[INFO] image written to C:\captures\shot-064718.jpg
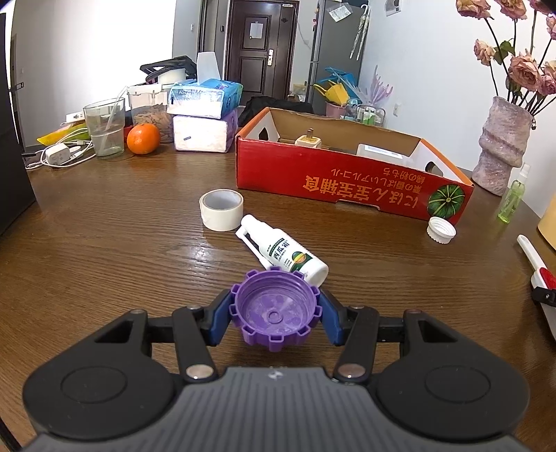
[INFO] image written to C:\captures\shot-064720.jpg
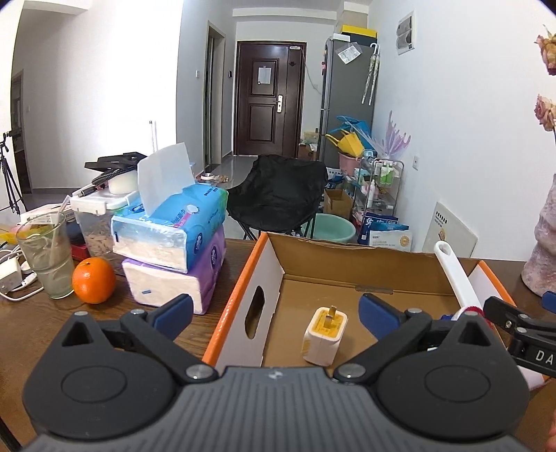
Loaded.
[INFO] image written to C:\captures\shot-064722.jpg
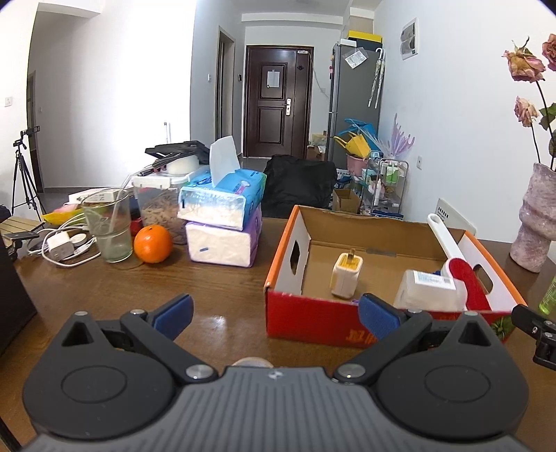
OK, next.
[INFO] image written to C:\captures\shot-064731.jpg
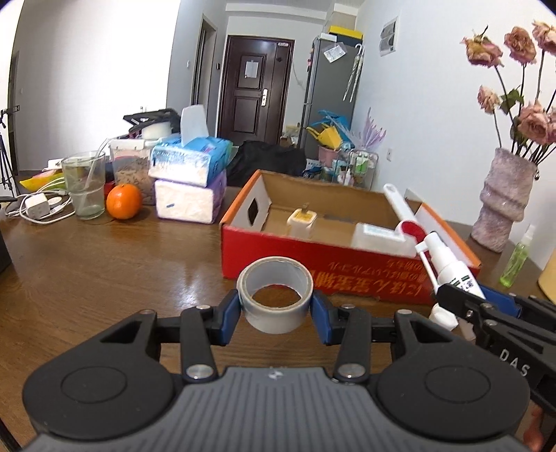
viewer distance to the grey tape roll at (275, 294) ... 28cm
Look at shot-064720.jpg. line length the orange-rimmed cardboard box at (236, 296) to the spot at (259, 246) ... 9cm
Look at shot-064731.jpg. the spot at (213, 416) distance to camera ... 4cm
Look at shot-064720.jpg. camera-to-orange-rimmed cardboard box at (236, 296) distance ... 22cm
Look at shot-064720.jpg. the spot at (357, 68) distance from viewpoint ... 223cm
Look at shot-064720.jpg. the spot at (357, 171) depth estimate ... 219cm
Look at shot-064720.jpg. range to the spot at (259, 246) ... 30cm
